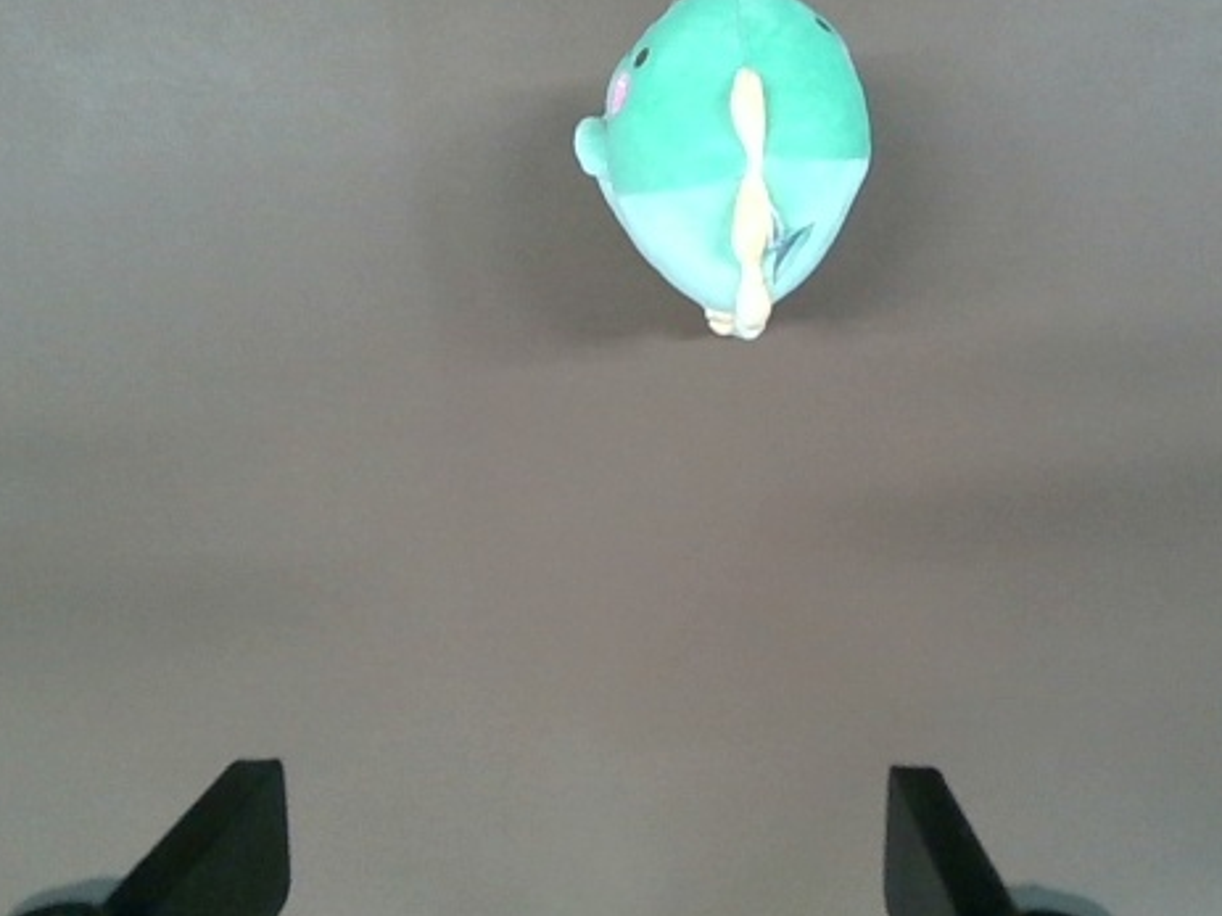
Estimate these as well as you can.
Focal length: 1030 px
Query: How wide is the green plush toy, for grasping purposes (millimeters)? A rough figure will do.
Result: 105
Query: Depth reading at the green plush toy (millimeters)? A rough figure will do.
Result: 366
